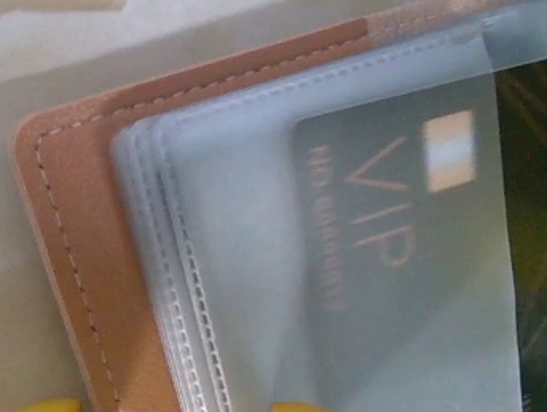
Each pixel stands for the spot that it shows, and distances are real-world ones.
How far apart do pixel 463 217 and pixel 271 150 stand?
0.121 ft

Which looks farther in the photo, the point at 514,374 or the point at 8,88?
the point at 514,374

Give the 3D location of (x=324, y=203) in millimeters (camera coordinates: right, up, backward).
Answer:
(7, 0, -94)

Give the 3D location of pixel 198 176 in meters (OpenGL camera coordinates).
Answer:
(-0.010, 0.004, -0.084)

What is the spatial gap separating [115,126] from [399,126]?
0.043 m

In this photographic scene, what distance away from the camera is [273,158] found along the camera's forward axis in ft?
0.292

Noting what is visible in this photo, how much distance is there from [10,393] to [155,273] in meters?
0.028

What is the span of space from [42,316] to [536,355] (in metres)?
0.087

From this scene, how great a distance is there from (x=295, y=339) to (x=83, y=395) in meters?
0.033

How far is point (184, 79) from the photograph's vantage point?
9.2 centimetres

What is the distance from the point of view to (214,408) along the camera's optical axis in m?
0.091

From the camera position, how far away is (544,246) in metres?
0.117

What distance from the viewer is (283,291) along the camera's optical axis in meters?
0.093

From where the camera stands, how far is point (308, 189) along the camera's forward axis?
0.303 ft

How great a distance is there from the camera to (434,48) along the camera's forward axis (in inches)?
4.09

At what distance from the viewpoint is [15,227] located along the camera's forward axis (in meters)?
0.084

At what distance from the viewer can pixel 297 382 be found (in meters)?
0.096

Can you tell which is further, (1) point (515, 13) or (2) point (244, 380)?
(1) point (515, 13)

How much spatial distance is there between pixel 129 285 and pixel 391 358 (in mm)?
45

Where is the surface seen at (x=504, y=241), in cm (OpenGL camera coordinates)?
(3.8, -0.6, -11.2)

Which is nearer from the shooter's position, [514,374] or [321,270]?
[321,270]
